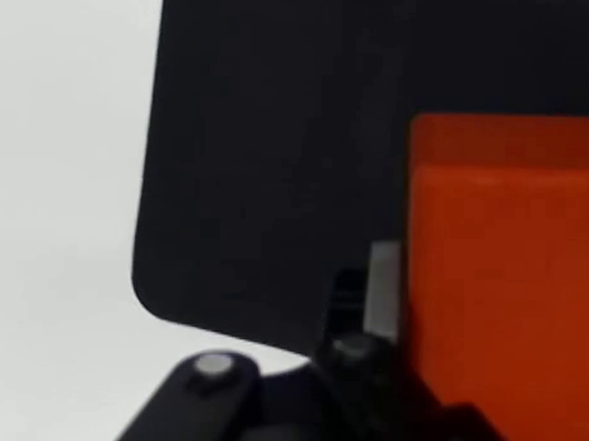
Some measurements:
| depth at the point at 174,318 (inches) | 15.5 |
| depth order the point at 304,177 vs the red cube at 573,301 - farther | point at 304,177 |
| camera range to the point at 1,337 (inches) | 16.4 |
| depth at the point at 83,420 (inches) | 16.6 |
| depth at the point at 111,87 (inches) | 14.4 |
